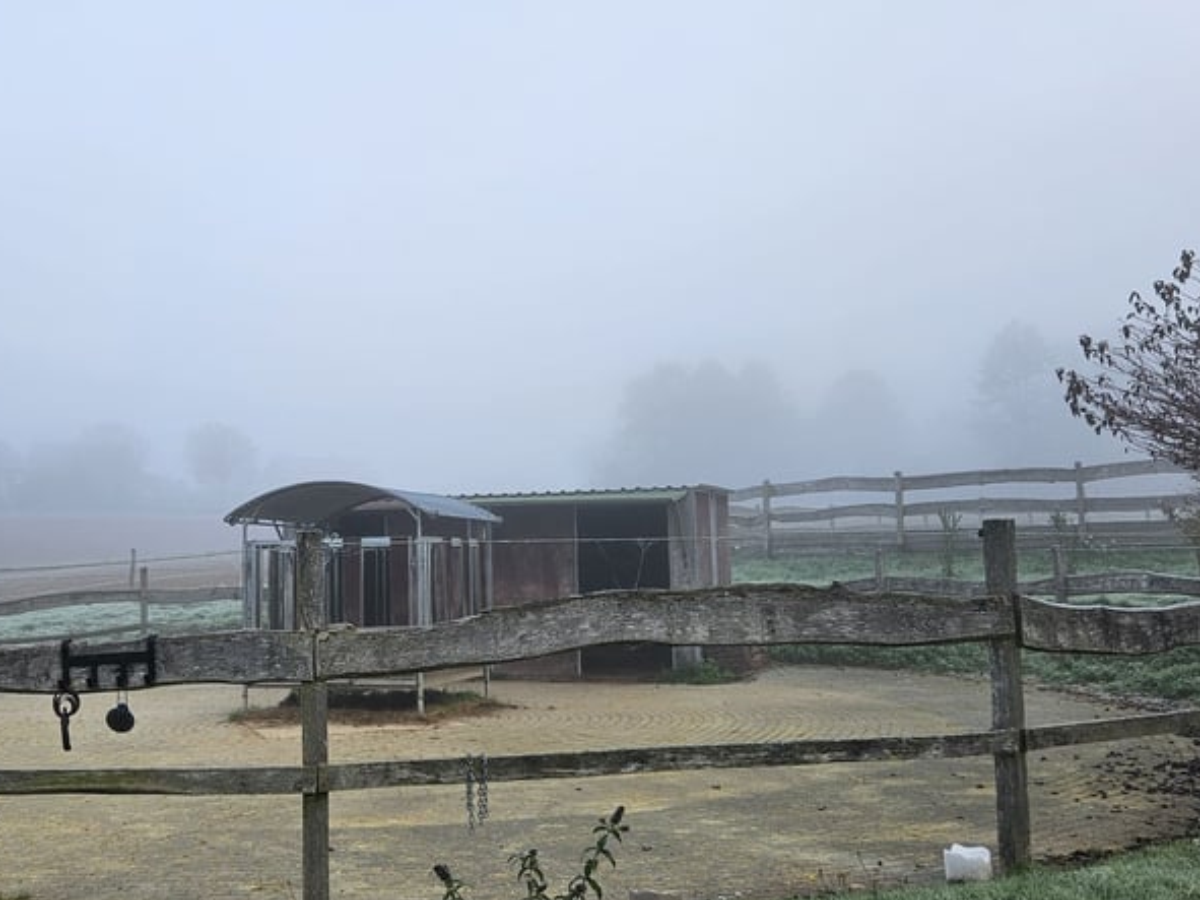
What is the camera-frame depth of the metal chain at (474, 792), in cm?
389.8
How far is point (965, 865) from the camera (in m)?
4.340
